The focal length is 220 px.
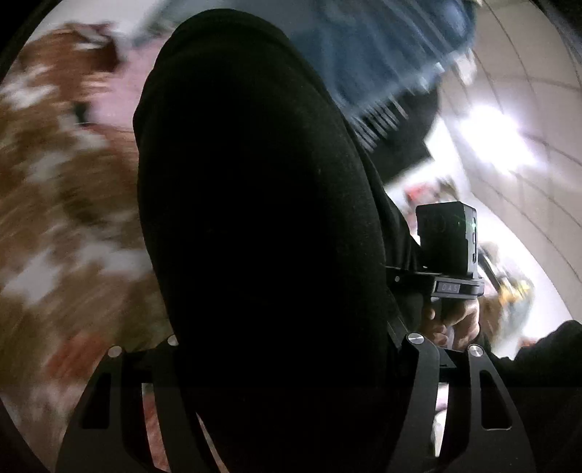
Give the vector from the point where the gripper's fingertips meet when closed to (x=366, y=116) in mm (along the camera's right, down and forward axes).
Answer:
(251, -471, 539)

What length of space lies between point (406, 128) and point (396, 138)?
5.7 cm

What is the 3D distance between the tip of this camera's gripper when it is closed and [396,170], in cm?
77.9

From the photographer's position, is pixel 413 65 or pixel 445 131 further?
pixel 445 131

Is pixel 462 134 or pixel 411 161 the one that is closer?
pixel 411 161

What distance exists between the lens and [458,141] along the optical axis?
2.85 metres

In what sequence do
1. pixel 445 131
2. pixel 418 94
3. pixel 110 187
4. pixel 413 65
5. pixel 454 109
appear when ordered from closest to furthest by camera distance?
pixel 110 187
pixel 413 65
pixel 418 94
pixel 454 109
pixel 445 131

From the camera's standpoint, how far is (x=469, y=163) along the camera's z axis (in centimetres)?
289.8

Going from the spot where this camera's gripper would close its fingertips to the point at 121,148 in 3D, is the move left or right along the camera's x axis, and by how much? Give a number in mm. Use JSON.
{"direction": "left", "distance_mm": 428}

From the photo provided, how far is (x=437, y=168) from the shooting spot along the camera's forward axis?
10.877ft

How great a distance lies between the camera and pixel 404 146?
2.229ft

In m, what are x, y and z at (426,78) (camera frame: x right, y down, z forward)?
(0.408, -0.507, 0.465)

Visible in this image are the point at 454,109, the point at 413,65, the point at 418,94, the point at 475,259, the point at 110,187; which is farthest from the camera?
the point at 454,109

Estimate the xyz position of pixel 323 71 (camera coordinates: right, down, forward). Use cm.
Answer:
(8.6, -51.2, 52.8)

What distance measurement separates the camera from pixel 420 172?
344.7 cm

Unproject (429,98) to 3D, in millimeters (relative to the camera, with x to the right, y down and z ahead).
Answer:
(502, -533, 597)

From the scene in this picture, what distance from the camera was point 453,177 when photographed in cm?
329.3

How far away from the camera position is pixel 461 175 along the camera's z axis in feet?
10.57

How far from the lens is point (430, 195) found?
11.450 feet

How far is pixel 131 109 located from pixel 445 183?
14.658 feet

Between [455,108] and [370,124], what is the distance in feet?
10.79

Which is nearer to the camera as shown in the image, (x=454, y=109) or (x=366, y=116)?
(x=366, y=116)

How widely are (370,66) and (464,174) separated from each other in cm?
409.2

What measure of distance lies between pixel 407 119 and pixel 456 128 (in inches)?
135.43

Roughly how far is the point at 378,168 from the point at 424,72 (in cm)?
39.4

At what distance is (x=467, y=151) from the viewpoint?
274.8 cm
